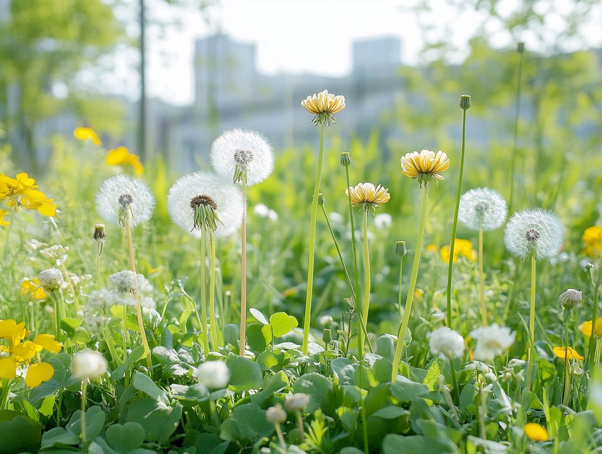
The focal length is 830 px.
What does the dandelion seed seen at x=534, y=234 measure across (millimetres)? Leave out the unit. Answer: 42
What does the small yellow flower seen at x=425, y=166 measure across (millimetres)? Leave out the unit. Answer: 30
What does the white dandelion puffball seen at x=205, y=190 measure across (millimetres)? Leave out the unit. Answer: 54
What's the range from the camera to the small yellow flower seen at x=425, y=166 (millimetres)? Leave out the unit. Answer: 527
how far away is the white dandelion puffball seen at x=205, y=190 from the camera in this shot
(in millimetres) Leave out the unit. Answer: 566
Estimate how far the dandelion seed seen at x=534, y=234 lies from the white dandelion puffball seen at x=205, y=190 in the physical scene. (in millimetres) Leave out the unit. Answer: 230
